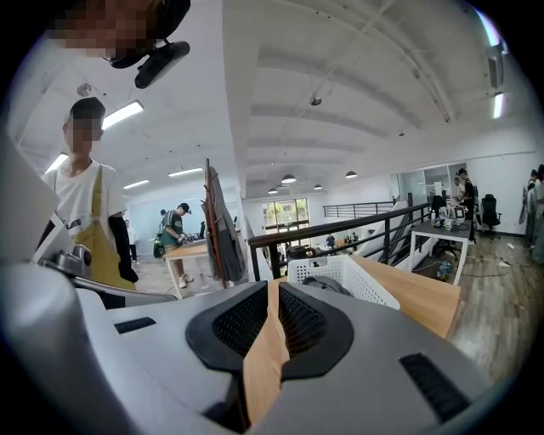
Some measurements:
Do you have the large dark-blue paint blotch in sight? No.
basket visible? Yes.
Depth reading at pixel (291, 211)? 7.11 m.
Give a pixel on a black railing, and its distance along the optical axis in m. Not visible? Then just say "n/a". (357, 225), 1.05 m
